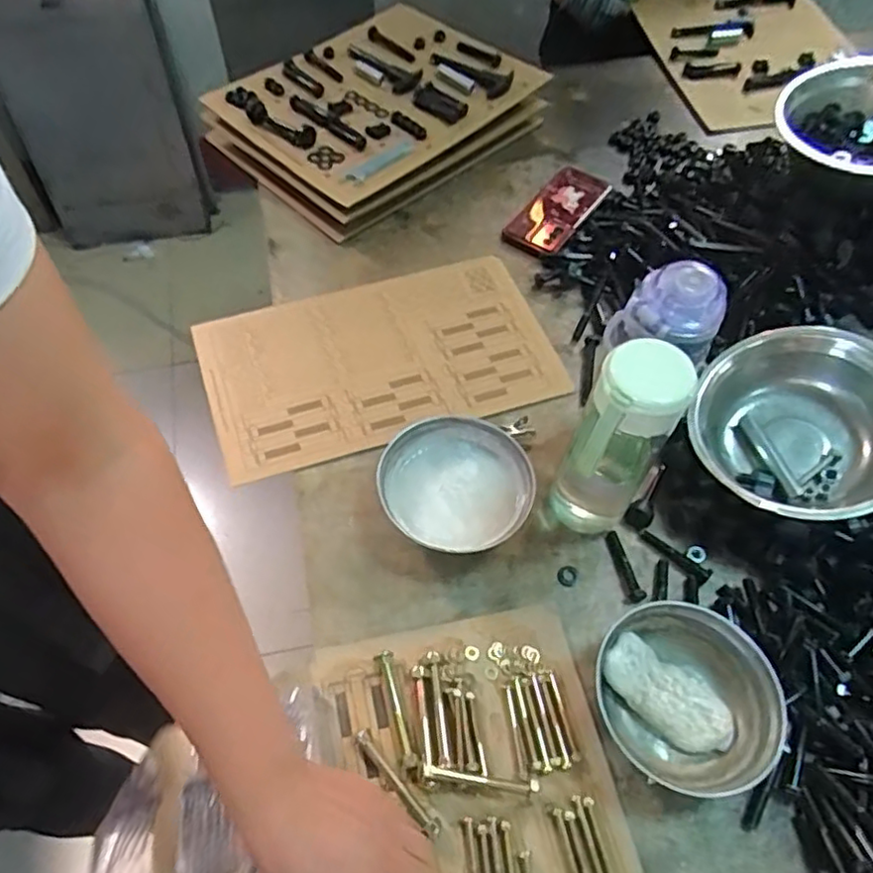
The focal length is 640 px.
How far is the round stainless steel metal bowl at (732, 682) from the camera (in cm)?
53.6
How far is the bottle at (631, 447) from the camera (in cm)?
55.7
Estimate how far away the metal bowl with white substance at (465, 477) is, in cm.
63.1
